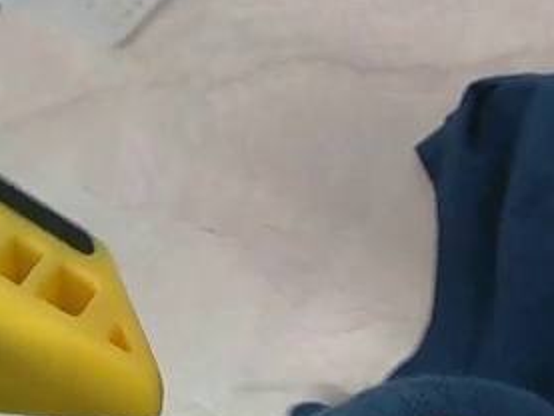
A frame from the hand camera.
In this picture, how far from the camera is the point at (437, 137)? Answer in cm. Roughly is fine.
39 centimetres
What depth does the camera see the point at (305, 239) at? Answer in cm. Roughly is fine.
42 centimetres
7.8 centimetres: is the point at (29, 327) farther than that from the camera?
Yes
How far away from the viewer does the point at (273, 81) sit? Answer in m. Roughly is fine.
0.48 metres
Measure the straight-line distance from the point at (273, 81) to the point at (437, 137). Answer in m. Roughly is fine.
0.13 metres
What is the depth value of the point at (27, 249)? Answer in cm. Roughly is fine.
18 centimetres
